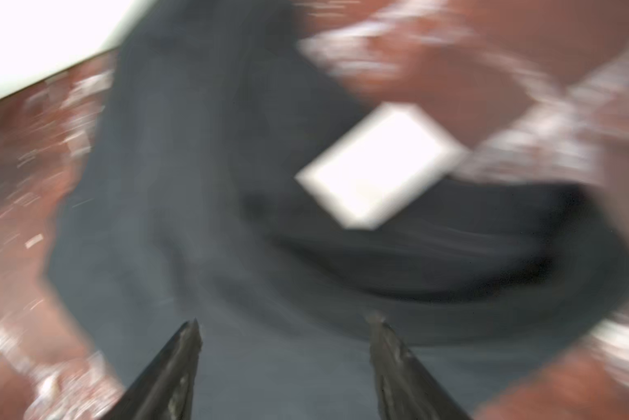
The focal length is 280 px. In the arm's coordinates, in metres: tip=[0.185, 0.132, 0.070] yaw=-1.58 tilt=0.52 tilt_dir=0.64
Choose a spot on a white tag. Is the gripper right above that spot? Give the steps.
White tag: at (378, 168)
Spot straight below the gripper: (315, 267)
Gap right in the image: about 0.033 m
Gap up in the image: about 0.052 m
Image right, in the arm's axes = (cos(yaw), sin(yaw)) = (cos(-1.58), sin(-1.58)) = (-0.009, -1.000)
Image up, in the arm's axes = (-sin(yaw), cos(yaw)) = (1.000, -0.009)
Move = gap right * image right + gap up * image up = 0.033 * (-0.009, -1.000) + 0.052 * (1.000, -0.009) = (0.052, -0.033) m
Goal = tip + move = (0.185, 0.132) + (0.052, -0.033) = (0.237, 0.099) m
Distance to move = sqrt(0.052^2 + (-0.033)^2) = 0.062 m
Lined up (within 0.02 m)? 0.062 >= 0.02, so no
